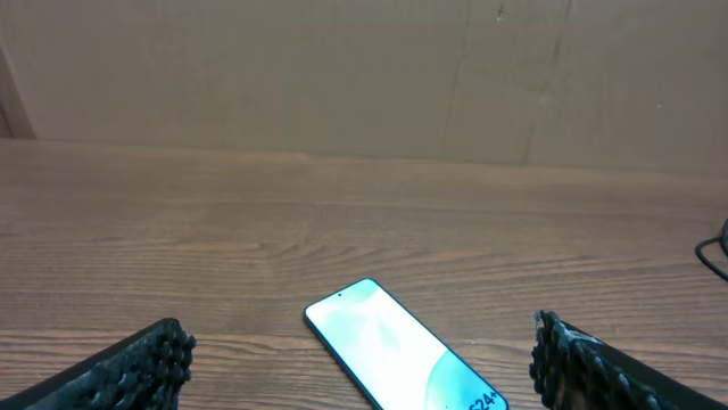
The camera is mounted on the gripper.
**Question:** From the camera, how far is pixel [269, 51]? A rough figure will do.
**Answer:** 0.54 m or so.

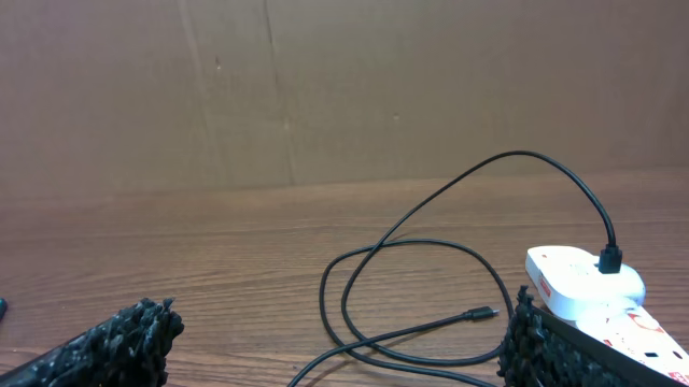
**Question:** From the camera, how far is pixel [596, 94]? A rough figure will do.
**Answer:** 0.54 m or so.

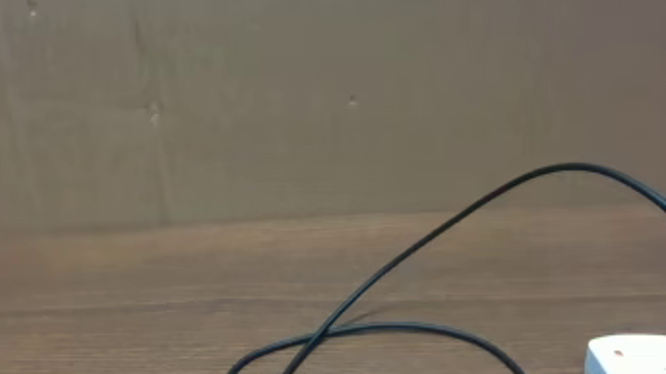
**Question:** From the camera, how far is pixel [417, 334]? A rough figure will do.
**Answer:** 0.44 m or so.

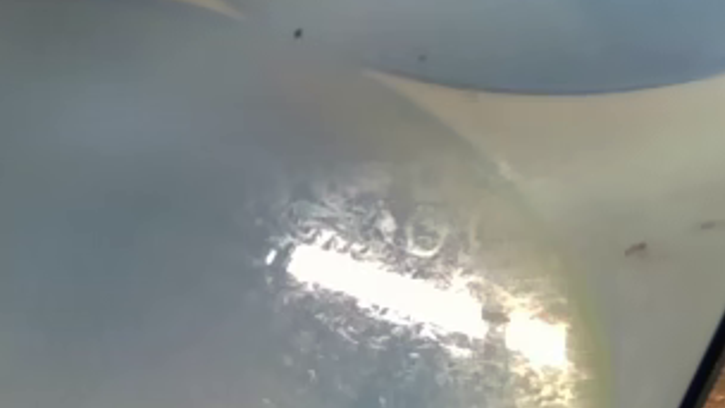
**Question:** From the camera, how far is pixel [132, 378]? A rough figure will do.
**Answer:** 0.07 m or so.

